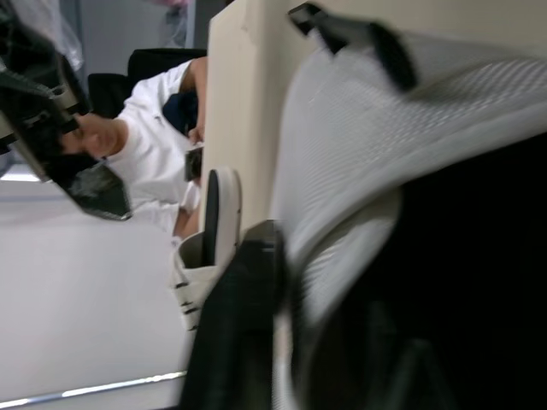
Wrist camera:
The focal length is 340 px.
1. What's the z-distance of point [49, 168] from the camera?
roughly 0.198 m
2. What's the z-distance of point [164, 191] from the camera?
roughly 1.076 m
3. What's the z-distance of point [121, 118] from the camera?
roughly 1.117 m
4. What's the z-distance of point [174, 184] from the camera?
roughly 1.068 m
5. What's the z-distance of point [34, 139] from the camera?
roughly 0.189 m
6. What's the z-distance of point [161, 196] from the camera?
roughly 1.084 m
